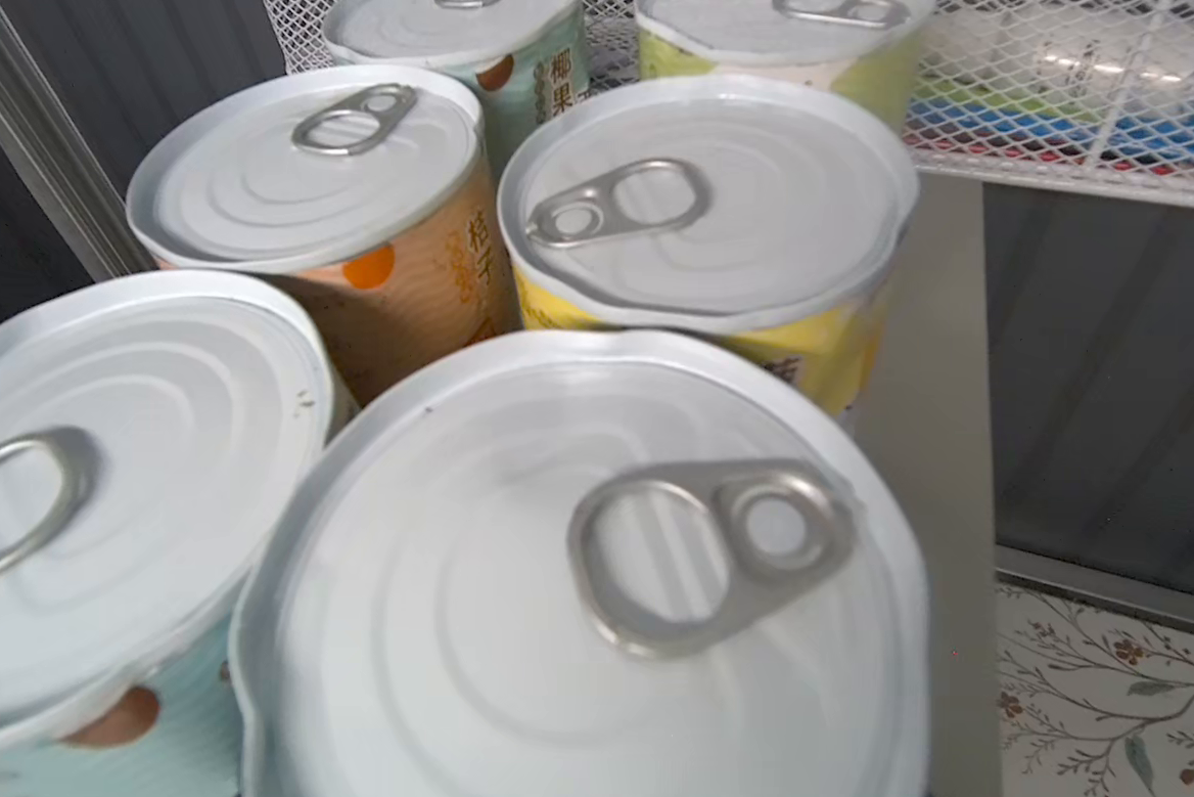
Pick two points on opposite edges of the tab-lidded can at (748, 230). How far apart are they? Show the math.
Physical size ~ 7.3 cm
Edges: (512, 163), (888, 270)
Size in the image = sqrt((888 - 512)**2 + (270 - 163)**2) = 391 px
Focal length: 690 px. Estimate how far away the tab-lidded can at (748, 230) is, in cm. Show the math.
Distance = focal length * physical size / size in the image = 690 * 7.3 / 391 = 12.9 cm
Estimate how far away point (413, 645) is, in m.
0.073
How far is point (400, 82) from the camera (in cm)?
17.0
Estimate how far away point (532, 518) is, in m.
0.082
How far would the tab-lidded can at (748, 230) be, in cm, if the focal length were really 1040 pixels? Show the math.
Distance = focal length * physical size / size in the image = 1040 * 7.3 / 391 = 19.4 cm
